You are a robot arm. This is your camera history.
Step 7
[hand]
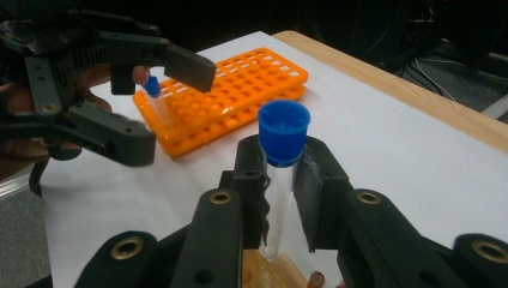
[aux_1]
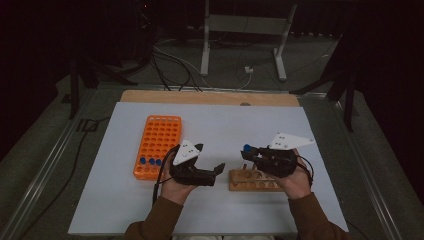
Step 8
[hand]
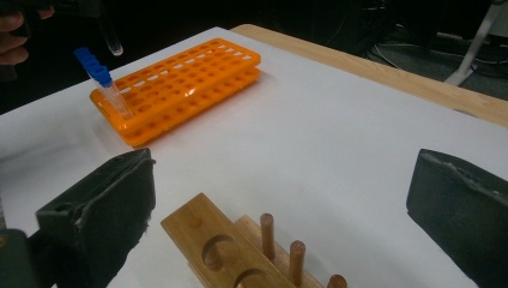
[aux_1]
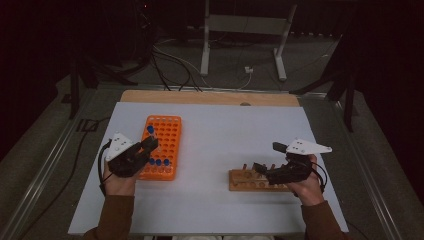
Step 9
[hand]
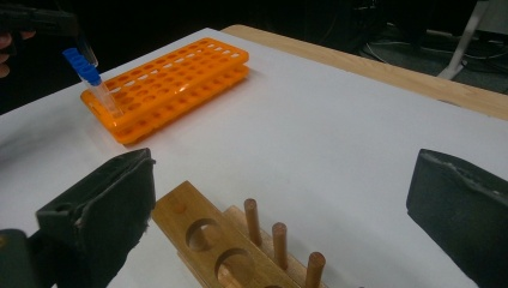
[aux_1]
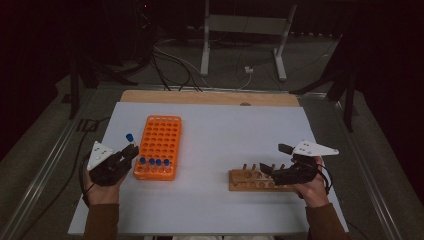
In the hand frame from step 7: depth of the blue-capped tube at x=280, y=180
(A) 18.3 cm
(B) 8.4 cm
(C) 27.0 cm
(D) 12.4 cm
(B) 8.4 cm
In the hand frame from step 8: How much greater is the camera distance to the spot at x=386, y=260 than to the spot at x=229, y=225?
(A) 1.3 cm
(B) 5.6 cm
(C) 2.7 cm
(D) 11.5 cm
(B) 5.6 cm
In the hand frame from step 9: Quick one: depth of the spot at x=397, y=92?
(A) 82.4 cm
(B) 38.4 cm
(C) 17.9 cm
(B) 38.4 cm
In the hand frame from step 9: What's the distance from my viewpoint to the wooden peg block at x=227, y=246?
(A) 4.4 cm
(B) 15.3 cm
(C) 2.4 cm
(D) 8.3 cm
(B) 15.3 cm
